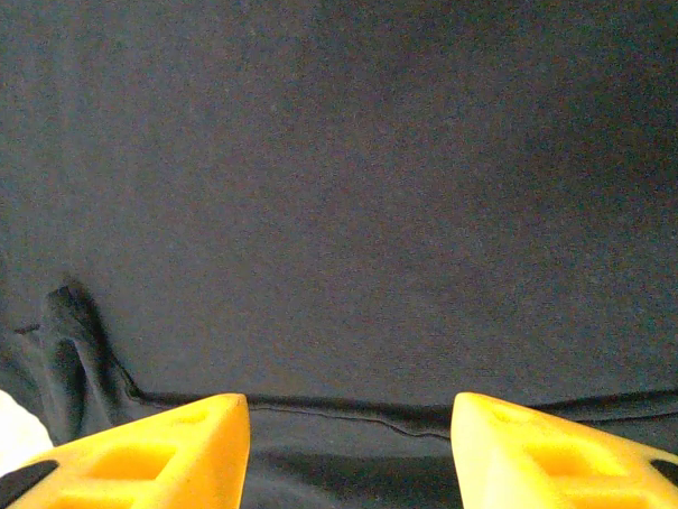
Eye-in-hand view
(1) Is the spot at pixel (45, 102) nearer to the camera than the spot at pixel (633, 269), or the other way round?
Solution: It's the spot at pixel (633, 269).
